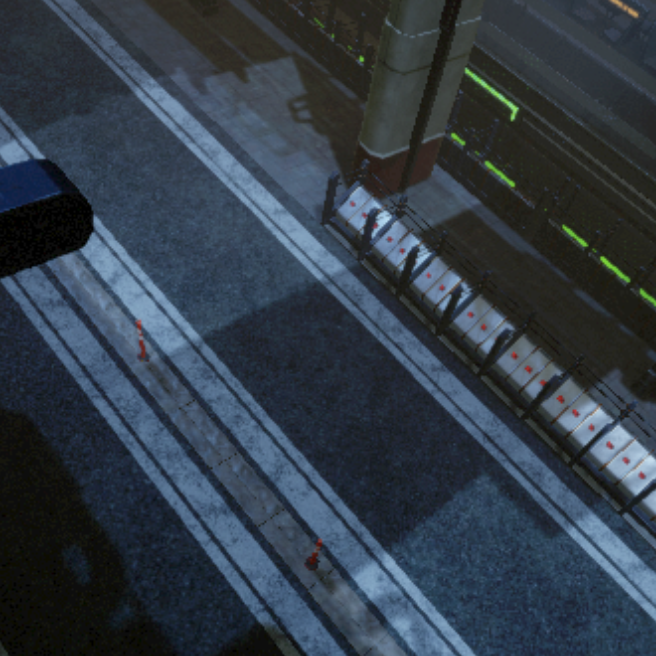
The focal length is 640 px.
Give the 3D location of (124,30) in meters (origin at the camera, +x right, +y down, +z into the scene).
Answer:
(-5.10, -7.29, 17.92)

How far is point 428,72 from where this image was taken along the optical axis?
43.8 feet

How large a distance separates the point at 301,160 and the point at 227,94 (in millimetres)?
2799

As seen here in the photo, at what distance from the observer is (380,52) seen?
42.4 feet

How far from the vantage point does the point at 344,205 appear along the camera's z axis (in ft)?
46.7

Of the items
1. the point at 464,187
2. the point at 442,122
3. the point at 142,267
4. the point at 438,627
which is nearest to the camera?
the point at 438,627

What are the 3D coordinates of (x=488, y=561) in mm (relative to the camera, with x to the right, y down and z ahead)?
(2603, 3804, 9738)

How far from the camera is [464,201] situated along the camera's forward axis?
15.8 metres

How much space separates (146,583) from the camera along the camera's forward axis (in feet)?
28.8

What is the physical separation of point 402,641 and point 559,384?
18.2 ft

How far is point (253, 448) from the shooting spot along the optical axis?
1051 centimetres

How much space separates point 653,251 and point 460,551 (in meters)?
8.69

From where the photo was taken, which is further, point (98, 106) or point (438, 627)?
point (98, 106)

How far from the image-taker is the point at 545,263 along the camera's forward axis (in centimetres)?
1479

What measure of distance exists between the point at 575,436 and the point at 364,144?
7.48m

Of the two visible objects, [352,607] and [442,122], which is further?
[442,122]

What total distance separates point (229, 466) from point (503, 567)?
4.76 m

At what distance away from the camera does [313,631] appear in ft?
28.4

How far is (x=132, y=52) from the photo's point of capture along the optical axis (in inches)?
683

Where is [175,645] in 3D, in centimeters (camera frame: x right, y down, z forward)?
(-210, 438, 828)

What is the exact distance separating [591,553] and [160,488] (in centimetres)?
721

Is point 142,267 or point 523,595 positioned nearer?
point 523,595

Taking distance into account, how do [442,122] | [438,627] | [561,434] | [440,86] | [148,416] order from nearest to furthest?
1. [438,627]
2. [148,416]
3. [561,434]
4. [440,86]
5. [442,122]
